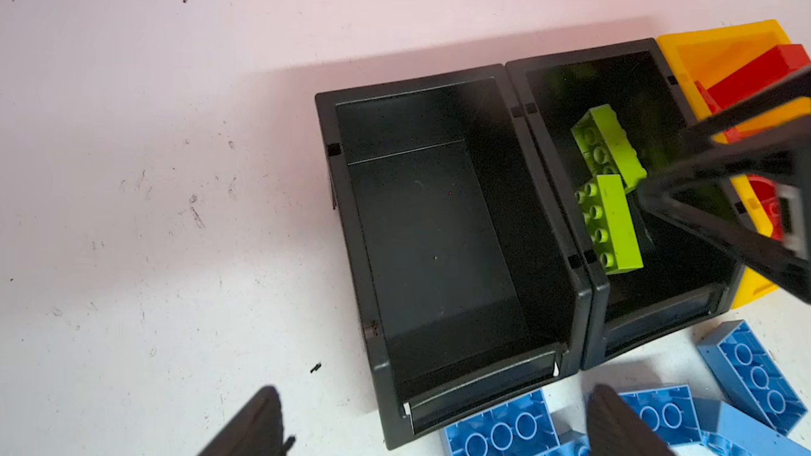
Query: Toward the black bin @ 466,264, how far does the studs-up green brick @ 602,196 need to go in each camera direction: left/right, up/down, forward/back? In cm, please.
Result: 9.7 cm to the left / 4.4 cm down / 0.3 cm back
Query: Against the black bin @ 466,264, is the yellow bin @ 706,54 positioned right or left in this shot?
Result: right
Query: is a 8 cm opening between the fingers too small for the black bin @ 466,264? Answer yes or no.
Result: yes
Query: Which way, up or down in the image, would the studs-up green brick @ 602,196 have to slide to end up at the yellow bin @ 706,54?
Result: up
